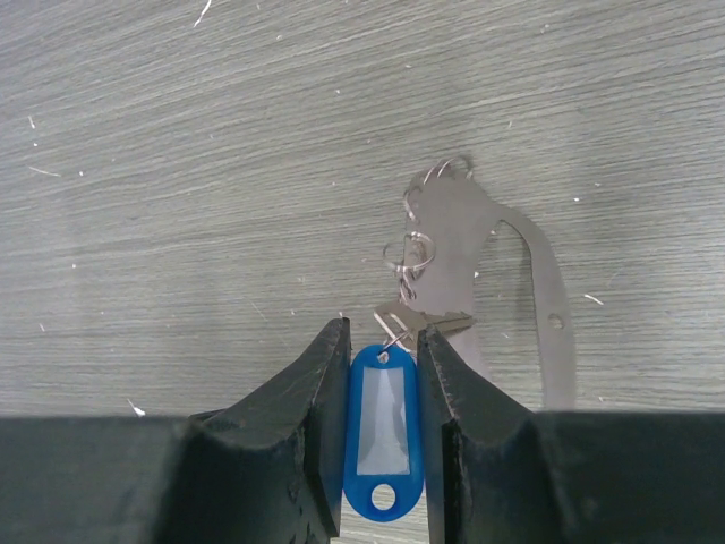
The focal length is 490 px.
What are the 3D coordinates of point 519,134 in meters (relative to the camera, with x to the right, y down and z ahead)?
(0.080, -0.070, 0.246)

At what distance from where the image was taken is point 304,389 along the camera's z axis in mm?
95

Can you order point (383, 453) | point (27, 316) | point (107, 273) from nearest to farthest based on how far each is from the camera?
point (383, 453), point (107, 273), point (27, 316)

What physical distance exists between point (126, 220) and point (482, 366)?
0.28m

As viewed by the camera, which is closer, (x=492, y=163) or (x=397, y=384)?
(x=397, y=384)

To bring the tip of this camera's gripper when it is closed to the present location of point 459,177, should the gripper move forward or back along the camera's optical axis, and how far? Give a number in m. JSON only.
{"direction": "forward", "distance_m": 0.112}

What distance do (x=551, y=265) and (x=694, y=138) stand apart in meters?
0.09

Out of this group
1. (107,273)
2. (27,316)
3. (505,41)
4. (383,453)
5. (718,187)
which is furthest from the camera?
(27,316)

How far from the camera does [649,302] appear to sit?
0.23 m

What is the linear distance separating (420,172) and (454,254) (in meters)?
0.05

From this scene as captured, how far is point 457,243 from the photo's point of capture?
262 millimetres

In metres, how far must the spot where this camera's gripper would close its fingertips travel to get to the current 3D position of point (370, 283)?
0.14

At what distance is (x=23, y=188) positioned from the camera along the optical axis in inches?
16.41

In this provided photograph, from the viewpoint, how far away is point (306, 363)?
11.2cm

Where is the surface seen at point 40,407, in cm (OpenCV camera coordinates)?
(-27.7, 11.7, 43.6)

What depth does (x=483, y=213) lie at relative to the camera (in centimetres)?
25.7

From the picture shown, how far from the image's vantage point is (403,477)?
4.75 inches

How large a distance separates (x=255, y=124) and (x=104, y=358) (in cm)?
22.5

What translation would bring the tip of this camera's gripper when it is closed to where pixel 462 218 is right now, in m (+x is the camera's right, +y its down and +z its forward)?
(0.047, -0.049, 0.112)

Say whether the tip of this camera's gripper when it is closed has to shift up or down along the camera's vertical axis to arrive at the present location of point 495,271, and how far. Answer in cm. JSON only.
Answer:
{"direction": "up", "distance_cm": 2.0}

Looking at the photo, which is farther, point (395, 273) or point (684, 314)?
point (395, 273)

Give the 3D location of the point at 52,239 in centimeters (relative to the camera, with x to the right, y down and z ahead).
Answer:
(-24.8, -2.6, 40.8)

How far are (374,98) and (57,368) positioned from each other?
347mm

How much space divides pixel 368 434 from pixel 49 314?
393 mm

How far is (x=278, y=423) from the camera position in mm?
78

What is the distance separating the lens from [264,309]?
32.5 centimetres

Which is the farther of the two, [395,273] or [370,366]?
[395,273]
